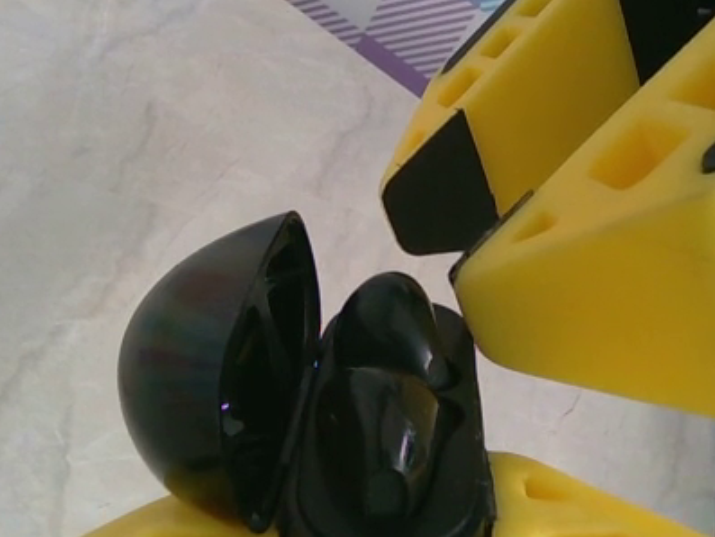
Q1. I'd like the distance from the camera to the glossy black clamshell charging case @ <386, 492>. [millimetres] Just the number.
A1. 64

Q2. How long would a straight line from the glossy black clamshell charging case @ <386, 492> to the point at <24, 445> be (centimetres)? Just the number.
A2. 27.4

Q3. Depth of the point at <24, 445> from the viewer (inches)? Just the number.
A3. 11.6

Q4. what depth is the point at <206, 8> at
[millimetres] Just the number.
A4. 583

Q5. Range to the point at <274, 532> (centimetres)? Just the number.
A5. 6.9

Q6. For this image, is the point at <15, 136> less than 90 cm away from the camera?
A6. yes

